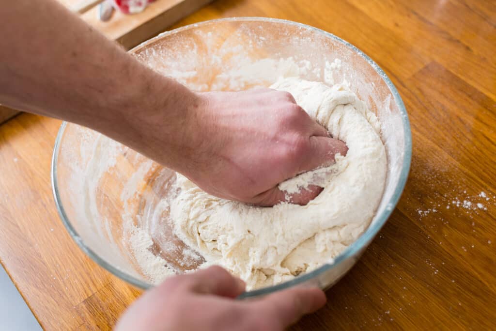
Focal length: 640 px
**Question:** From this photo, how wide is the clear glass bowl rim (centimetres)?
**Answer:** 25.2 centimetres

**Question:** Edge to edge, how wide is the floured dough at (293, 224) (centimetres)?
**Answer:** 17.0 centimetres

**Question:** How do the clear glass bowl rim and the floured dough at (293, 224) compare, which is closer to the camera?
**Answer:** the clear glass bowl rim

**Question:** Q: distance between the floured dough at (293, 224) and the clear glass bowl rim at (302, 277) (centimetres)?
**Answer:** 8.5 centimetres

